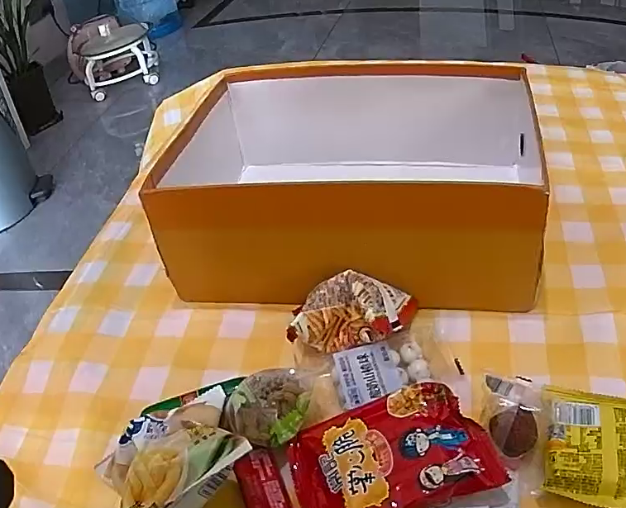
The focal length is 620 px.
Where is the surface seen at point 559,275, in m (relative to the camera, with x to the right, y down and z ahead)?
(0.204, 0.013, 0.490)

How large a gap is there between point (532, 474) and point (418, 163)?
1.211 ft

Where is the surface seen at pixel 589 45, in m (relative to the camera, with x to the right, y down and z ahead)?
(0.956, -0.798, 2.004)

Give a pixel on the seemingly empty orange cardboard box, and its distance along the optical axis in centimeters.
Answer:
(355, 240), 45.1 centimeters

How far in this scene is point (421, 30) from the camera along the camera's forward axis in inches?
85.75

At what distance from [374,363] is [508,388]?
101mm

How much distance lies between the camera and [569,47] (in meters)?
1.985

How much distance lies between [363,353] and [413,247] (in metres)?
0.084

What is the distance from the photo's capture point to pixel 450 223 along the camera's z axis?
42.6cm

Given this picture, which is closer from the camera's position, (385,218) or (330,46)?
(385,218)

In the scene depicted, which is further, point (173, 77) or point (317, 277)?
point (173, 77)

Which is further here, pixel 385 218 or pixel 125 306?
pixel 125 306

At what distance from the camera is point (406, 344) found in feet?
1.438

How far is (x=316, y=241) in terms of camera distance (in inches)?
18.06

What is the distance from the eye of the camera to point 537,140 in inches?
17.58

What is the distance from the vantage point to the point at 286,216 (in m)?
0.448

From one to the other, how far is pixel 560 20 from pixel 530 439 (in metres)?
2.299

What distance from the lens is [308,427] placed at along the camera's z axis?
391 millimetres
